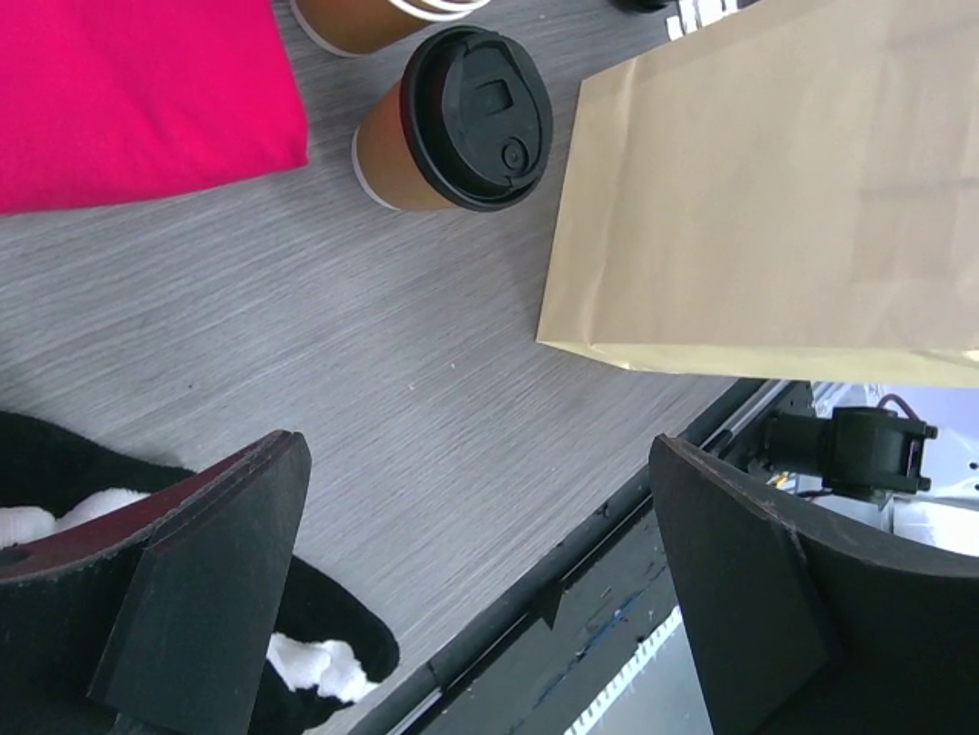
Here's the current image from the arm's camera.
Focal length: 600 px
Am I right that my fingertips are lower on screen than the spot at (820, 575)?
No
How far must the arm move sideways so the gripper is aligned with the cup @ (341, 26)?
Left by 2.8 inches
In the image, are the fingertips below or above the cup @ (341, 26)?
Below
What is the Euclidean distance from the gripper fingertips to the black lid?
Approximately 7.6 inches
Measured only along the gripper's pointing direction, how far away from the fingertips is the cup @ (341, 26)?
Approximately 10.0 inches
